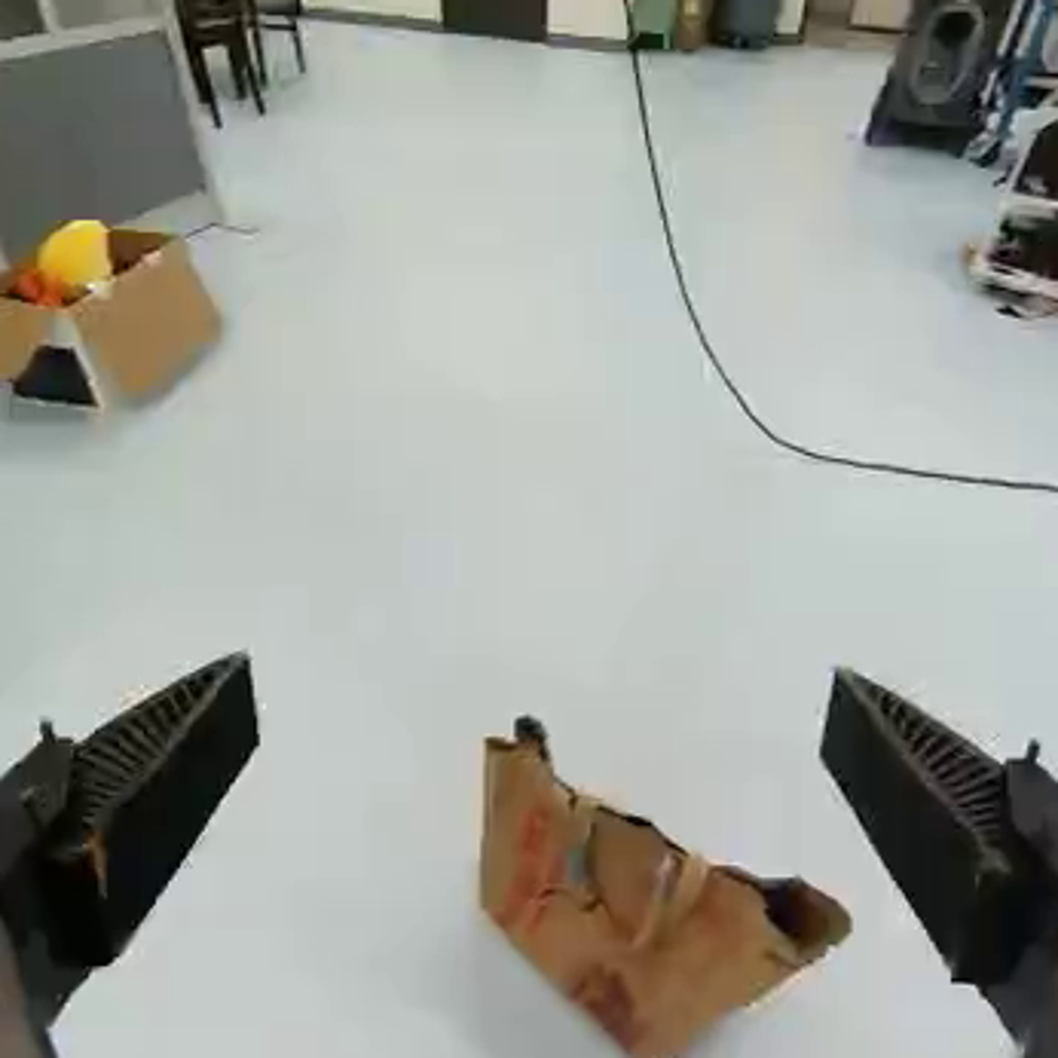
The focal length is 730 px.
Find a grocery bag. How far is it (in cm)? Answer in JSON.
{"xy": [655, 940], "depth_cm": 72.1}
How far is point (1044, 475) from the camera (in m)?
1.680
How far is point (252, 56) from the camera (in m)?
4.032
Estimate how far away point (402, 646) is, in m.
1.235
